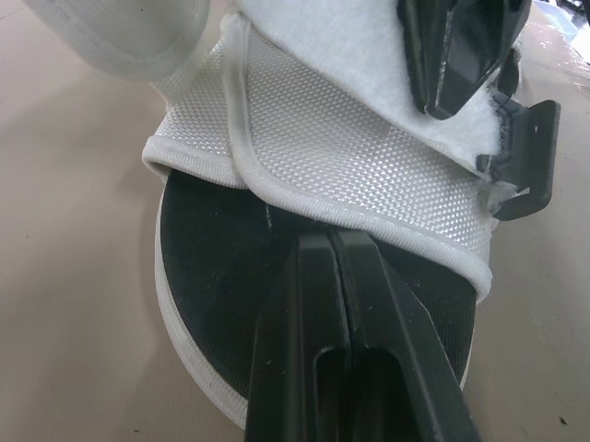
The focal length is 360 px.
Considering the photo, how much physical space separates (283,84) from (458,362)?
0.09 m

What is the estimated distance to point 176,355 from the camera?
0.10 meters

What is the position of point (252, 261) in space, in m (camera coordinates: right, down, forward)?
(-0.012, 0.011, 0.100)

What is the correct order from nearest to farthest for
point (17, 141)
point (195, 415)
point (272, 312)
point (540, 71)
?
point (272, 312) < point (195, 415) < point (17, 141) < point (540, 71)

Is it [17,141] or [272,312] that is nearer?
[272,312]

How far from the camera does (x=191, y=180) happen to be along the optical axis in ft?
0.37

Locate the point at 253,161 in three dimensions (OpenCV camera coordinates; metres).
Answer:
(-0.011, -0.016, 0.095)

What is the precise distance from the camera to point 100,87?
17.7cm

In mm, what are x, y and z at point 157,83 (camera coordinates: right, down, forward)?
(-41, -41, 106)

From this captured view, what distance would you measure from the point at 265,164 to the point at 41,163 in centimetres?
10.1

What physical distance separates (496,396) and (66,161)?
17.1 centimetres

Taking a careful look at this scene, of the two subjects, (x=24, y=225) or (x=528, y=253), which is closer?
(x=24, y=225)

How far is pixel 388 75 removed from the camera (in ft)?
0.27

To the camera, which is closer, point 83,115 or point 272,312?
point 272,312

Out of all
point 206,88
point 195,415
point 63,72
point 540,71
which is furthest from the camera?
point 540,71

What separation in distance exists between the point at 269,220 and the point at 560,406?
0.10 meters

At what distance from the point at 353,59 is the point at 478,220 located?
0.06 m

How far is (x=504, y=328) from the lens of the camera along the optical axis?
0.12 meters

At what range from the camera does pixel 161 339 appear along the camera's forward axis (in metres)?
0.10

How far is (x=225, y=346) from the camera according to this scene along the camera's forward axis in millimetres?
90

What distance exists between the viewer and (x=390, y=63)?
0.08 meters

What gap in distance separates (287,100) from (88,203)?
8.1 cm

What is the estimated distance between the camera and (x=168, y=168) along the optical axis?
0.12 metres
